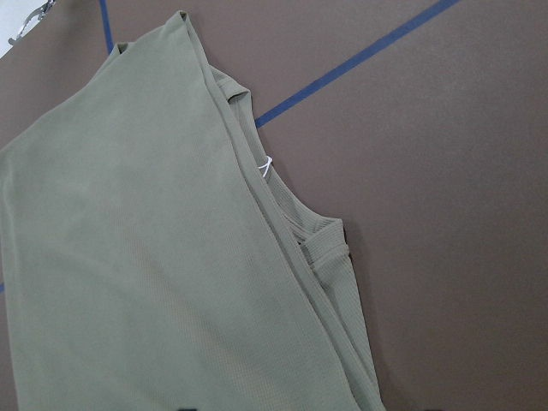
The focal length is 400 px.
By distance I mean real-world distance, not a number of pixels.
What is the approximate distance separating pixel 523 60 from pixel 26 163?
0.55 metres

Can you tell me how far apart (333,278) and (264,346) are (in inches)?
2.80

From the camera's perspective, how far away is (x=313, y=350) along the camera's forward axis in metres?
0.27

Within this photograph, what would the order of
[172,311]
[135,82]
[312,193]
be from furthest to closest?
[135,82], [172,311], [312,193]

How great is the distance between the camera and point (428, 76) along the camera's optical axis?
29.2cm

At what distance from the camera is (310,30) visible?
35.6 cm

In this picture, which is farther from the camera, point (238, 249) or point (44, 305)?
point (44, 305)

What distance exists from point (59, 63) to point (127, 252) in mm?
335

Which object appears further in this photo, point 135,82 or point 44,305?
point 135,82

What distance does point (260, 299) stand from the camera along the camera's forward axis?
0.983 ft

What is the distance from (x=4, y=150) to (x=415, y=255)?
0.56 m

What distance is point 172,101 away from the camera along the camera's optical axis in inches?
16.16

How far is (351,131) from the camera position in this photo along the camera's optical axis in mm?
307

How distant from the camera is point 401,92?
0.976ft

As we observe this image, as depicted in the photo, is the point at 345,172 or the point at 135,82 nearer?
the point at 345,172

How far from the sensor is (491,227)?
0.801 feet

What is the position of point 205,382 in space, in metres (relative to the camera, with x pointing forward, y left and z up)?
(0.300, 0.052, -0.135)

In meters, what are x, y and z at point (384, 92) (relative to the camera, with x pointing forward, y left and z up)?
(0.304, -0.084, 0.086)

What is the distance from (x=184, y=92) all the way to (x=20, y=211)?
259 mm

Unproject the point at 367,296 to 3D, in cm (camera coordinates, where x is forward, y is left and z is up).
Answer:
(26.6, -6.2, -6.2)

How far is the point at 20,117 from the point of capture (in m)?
0.55

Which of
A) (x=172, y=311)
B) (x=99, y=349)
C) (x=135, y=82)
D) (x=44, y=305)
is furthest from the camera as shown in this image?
(x=135, y=82)
